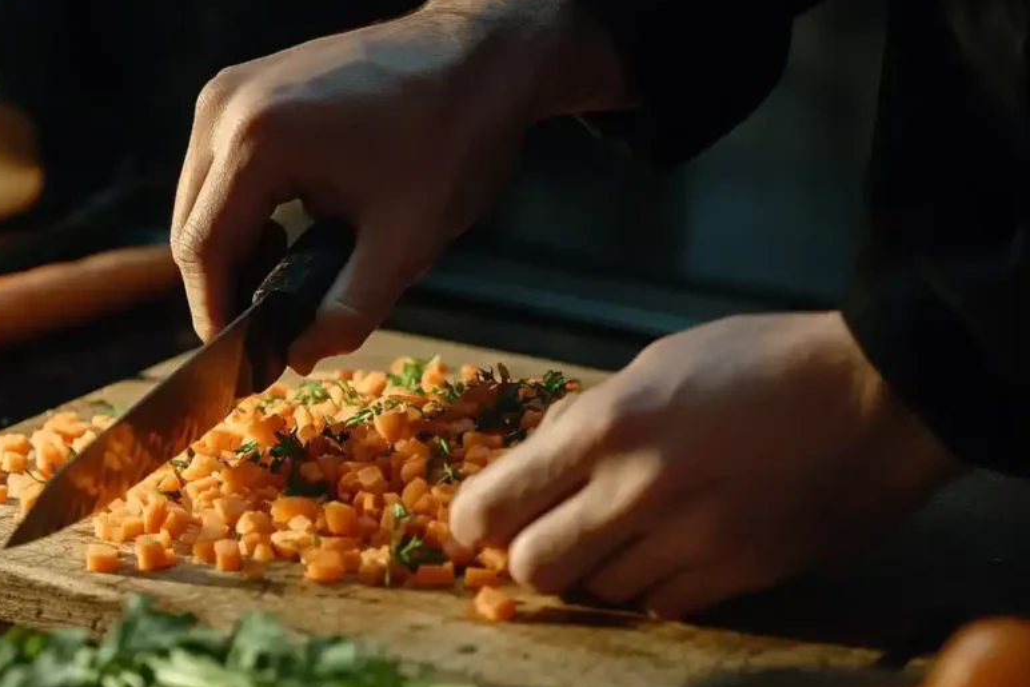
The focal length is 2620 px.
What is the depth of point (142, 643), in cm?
75.6
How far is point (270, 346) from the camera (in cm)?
92.1
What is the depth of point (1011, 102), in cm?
88.9
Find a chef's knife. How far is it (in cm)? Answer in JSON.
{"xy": [196, 388], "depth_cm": 91.1}
